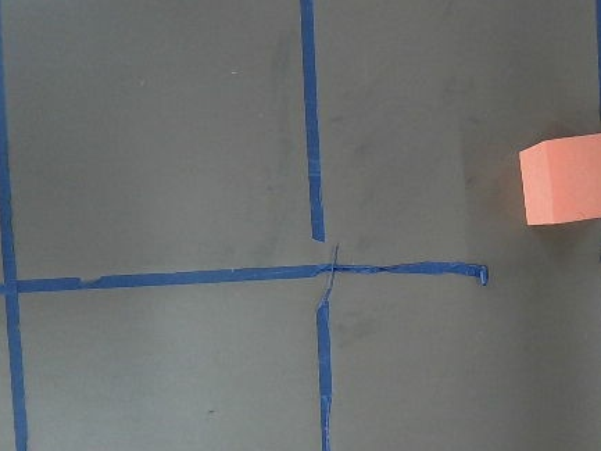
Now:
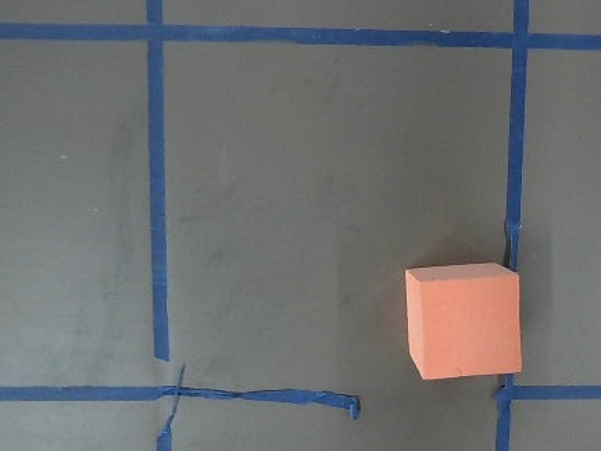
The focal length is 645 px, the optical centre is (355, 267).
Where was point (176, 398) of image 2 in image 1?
[332, 274]
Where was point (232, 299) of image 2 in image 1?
[376, 185]
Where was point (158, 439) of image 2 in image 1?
[318, 311]
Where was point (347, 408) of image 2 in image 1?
[477, 276]
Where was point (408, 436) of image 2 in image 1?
[531, 298]
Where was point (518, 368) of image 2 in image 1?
out of view
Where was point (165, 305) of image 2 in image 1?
[320, 194]
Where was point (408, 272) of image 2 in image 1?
[523, 152]
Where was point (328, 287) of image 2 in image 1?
[455, 171]
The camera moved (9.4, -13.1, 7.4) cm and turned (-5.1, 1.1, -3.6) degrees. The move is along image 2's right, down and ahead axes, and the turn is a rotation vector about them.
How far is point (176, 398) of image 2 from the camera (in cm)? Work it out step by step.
Same point in image 1: (332, 274)
Lens distortion: small
Corrected for the turn = (332, 274) rotated by (5.1, -1.1, 3.6) degrees = (321, 215)
Disparity in y = 215 - 398 = -183 px
Pixels from centre = 215 - 267 = -52 px
Depth = (focal length × move down - pixels from centre × move ahead) / disparity = (645 × (-13.1) - (-52) × 7.4) / (-183) = (-8449.5 - (-384.8)) / (-183) = -8064.7 / (-183) = 44.1 cm
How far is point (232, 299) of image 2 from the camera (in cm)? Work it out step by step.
Same point in image 1: (376, 185)
Lens distortion: small
Corrected for the turn = (376, 185) rotated by (5.1, -1.1, 3.6) degrees = (371, 127)
Disparity in y = 127 - 299 = -172 px
Pixels from centre = 127 - 267 = -140 px
Depth = (focal length × move down - pixels from centre × move ahead) / disparity = (645 × (-13.1) - (-140) × 7.4) / (-172) = (-8449.5 - (-1036)) / (-172) = -7413.5 / (-172) = 43.1 cm
